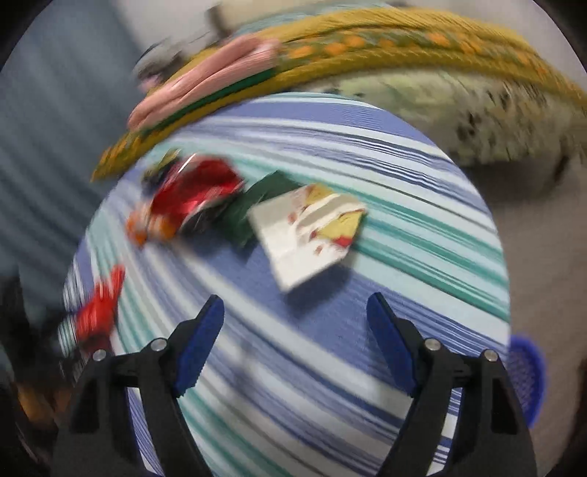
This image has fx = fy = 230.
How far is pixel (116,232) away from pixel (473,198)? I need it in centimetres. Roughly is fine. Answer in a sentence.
Measured point to point, pixel (116,232) and pixel (473,198) are 46cm apart.
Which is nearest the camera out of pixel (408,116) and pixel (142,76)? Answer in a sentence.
Of the two, pixel (408,116) and pixel (142,76), the one nearest the camera is pixel (408,116).
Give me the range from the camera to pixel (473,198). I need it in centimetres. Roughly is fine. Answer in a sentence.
Relative to the camera, pixel (473,198) sits at a depth of 14cm.
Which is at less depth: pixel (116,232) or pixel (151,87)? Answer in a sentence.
Measured from the camera, the closer of pixel (116,232) and pixel (151,87) is pixel (116,232).
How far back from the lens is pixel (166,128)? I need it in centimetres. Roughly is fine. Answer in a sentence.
Looking through the camera, pixel (166,128) is about 40cm away.
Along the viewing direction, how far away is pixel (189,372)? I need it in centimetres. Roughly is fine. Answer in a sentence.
The depth at pixel (189,372) is 7cm.
